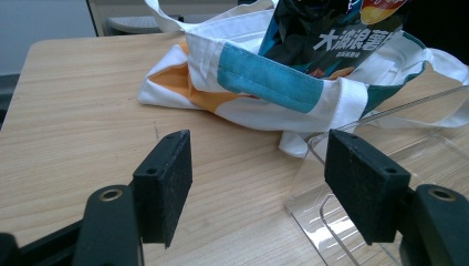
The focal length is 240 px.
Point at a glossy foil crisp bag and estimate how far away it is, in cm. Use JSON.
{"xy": [324, 33], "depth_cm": 21.6}
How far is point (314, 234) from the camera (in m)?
0.20
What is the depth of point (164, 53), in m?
0.41
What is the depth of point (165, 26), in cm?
30.0
